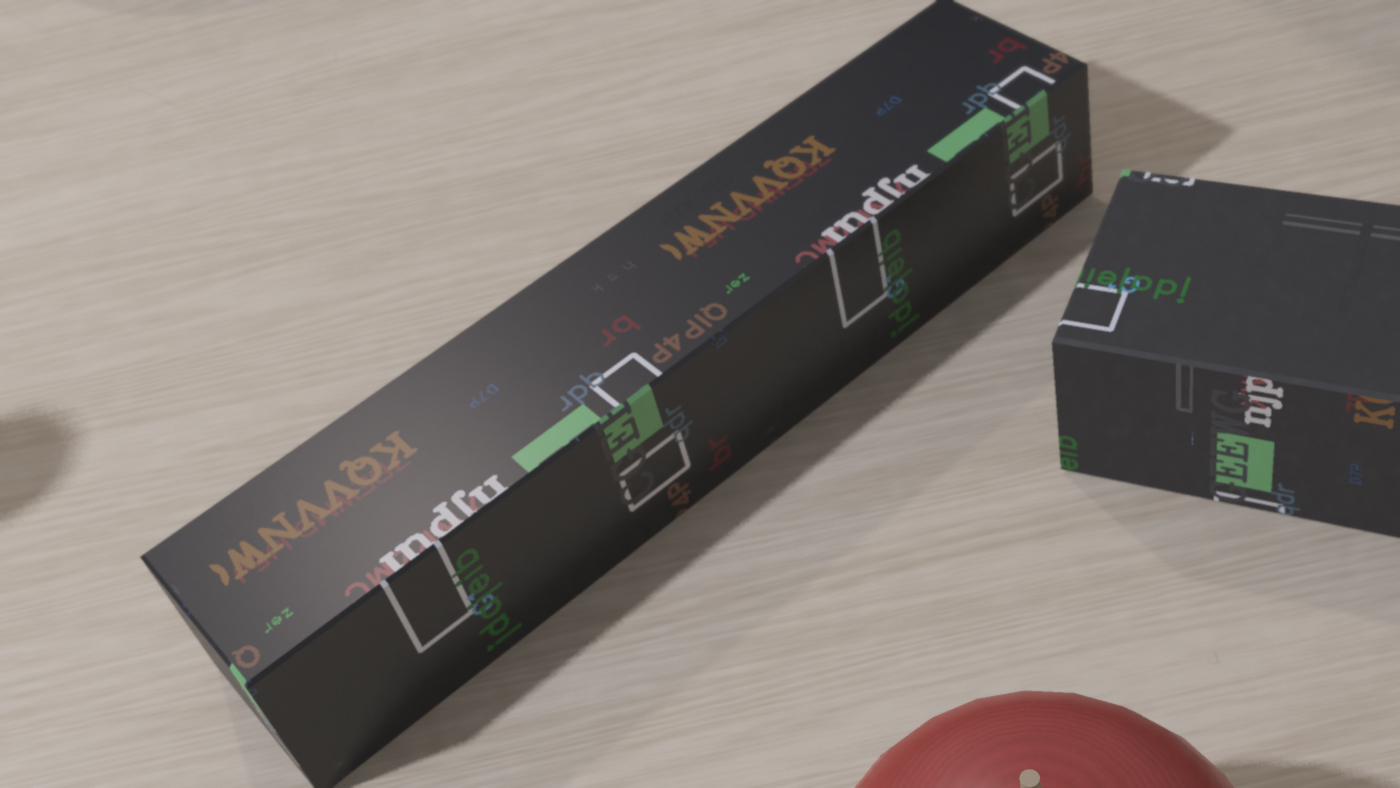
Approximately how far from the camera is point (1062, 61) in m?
0.366

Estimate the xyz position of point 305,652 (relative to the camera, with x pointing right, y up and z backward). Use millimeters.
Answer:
(-68, -44, -301)

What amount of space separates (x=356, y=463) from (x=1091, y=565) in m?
0.137

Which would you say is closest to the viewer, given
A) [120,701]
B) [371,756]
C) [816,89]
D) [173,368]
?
[371,756]

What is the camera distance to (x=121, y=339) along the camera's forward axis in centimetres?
42.3

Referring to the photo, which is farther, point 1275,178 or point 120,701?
point 1275,178

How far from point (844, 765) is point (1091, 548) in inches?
2.49

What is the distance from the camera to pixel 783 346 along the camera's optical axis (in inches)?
13.59

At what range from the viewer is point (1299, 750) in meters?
0.291

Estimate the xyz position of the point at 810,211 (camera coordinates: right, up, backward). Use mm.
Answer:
(22, 36, -349)

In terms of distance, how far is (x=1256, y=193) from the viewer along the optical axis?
32.8 centimetres

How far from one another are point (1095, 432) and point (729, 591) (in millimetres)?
75

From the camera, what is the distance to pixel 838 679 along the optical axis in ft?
1.045

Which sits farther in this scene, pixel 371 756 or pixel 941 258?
pixel 941 258

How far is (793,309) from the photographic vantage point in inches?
13.45

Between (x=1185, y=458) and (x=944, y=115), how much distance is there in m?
0.088

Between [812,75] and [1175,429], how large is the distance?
0.161 metres

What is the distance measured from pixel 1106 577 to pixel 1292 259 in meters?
0.066

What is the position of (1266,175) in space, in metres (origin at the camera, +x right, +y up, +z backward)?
(0.124, 0.048, -0.385)

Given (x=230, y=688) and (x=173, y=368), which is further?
(x=173, y=368)

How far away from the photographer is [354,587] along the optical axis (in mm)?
306

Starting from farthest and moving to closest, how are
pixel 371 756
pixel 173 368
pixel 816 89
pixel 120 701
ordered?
pixel 173 368 > pixel 816 89 > pixel 120 701 > pixel 371 756

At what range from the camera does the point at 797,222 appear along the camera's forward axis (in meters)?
0.348
